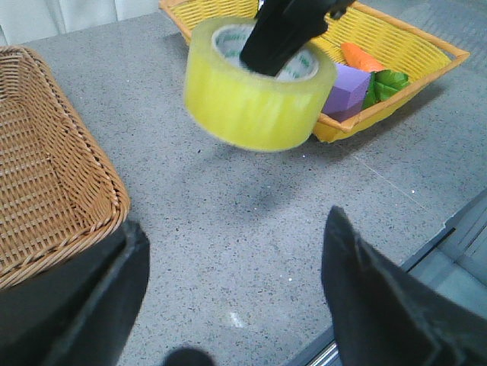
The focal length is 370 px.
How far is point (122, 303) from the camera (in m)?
0.093
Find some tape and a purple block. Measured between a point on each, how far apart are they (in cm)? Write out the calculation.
Tape: at (254, 110), depth ≈ 24.6 cm
Purple block: at (348, 91), depth ≈ 42.7 cm
Gap across the image ≈ 12.3 cm
Depth gap = 42.7 - 24.6 = 18.1 cm
Distance = sqrt(gap across the image^2 + depth gap^2) = sqrt(12.3^2 + 18.1^2) = 21.9 cm
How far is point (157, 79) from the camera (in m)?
0.570
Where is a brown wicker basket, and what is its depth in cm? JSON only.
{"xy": [65, 197], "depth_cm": 38.4}
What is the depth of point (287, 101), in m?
0.244
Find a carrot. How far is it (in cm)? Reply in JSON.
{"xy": [358, 59], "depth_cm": 55.9}
